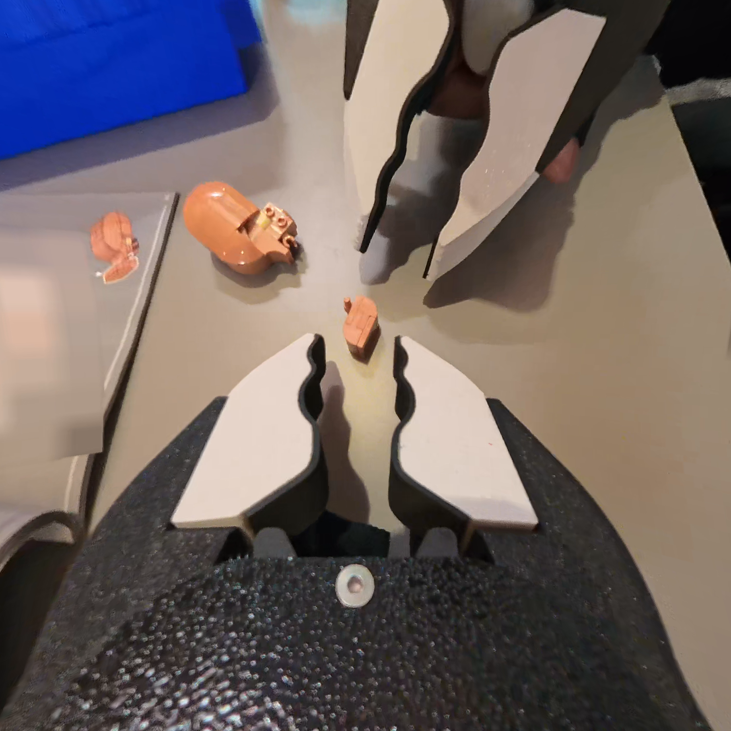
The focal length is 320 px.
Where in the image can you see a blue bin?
(102, 68)

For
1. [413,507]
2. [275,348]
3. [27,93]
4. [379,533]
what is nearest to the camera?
[413,507]

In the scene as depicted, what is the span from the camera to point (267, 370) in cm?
10.4

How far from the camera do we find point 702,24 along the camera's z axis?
187 mm

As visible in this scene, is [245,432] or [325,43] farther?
[325,43]

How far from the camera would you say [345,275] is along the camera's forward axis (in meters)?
0.176

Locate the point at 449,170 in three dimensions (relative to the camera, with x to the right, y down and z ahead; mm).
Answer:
(50, -116, 193)

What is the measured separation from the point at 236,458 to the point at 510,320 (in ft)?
0.468

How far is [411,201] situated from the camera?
0.188 m

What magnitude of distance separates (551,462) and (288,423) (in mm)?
64

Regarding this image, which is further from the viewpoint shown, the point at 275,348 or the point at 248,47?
the point at 248,47

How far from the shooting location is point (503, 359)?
15.6cm

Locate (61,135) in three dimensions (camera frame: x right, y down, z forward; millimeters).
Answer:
(-209, -158, 217)

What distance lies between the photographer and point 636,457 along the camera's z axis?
13.9cm

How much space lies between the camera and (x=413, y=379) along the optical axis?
0.100m

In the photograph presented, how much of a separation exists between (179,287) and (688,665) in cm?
27.6

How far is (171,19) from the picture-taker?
0.178 meters

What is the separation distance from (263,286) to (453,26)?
13.0 centimetres
